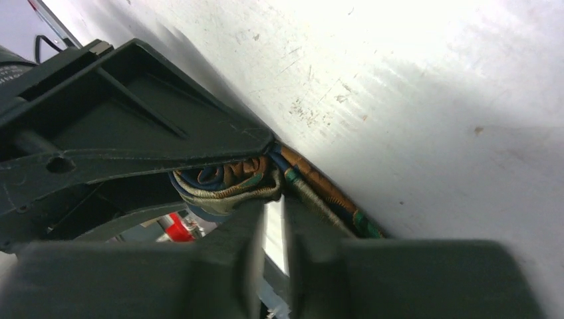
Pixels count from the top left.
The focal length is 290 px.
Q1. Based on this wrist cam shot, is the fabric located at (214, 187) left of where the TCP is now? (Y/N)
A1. Y.

